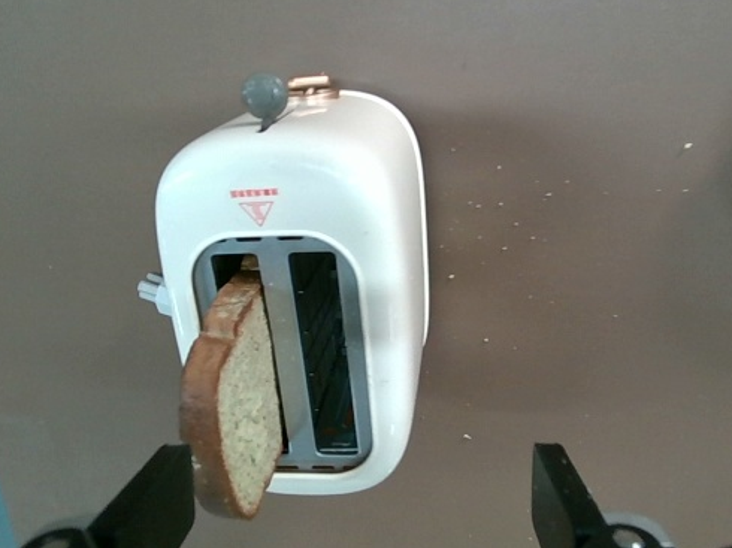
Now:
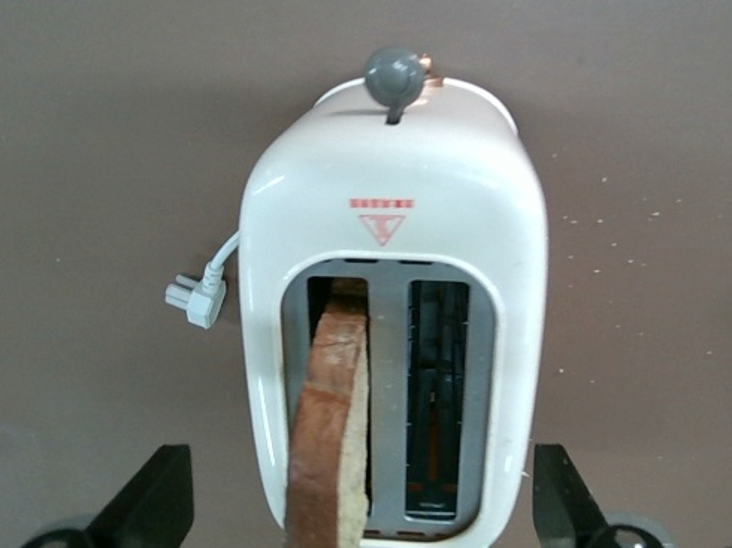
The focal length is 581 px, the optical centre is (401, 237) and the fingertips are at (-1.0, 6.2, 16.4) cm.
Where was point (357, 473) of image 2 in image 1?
[259, 409]
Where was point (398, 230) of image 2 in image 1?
[270, 213]
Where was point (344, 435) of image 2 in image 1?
[224, 367]
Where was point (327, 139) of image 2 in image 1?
[211, 146]
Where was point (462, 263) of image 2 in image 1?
[322, 236]
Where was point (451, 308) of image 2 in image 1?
[329, 275]
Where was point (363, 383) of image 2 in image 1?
[261, 337]
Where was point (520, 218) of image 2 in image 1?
[362, 197]
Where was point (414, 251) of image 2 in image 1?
[285, 229]
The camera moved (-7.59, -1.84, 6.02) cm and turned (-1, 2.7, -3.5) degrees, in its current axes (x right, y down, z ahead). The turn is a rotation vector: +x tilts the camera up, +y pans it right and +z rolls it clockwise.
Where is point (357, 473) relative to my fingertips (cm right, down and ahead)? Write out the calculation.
Same point in image 1: (259, 409)
Lens distortion: small
Corrected for the turn = (259, 409) rotated by (1, -2.7, 3.5) degrees = (220, 390)
Parallax in x = 220 - 357 = -137 px
Pixels from centre = 220 - 401 = -181 px
Depth = (focal length * move right - pixels from centre * move ahead) / parallax = (581 * (-7.59) - (-181) * 6.02) / (-137) = (-4409.79 - (-1089.62)) / (-137) = -3320.17 / (-137) = 24.2 cm
Right of the camera = (x - centre x) * depth / focal length = (357 - 401) * 24.2 / 581 = -1.8 cm
Down from the camera = (y - centre y) * depth / focal length = (473 - 237) * 24.2 / 581 = 9.8 cm
From the fingertips = (right, down, depth) - fingertips = (-1.8, 9.8, 24.2) - (-1.0, 6.2, 16.4) = (-0.8, 3.6, 7.8) cm
Between the fingers? no
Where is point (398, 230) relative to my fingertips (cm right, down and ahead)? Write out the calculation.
Same point in image 1: (270, 213)
Lens distortion: small
Corrected for the turn = (270, 213) rotated by (1, -2.7, 3.5) degrees = (243, 194)
Parallax in x = 243 - 398 = -155 px
Pixels from centre = 243 - 401 = -158 px
Depth = (focal length * move right - pixels from centre * move ahead) / parallax = (581 * (-7.59) - (-158) * 6.02) / (-155) = (-4409.79 - (-951.16)) / (-155) = -3458.63 / (-155) = 22.3 cm
Right of the camera = (x - centre x) * depth / focal length = (398 - 401) * 22.3 / 581 = -0.1 cm
Down from the camera = (y - centre y) * depth / focal length = (230 - 237) * 22.3 / 581 = -0.3 cm
From the fingertips = (right, down, depth) - fingertips = (-0.1, -0.3, 22.3) - (-1.0, 6.2, 16.4) = (0.9, -6.5, 5.9) cm
Between the fingers? no
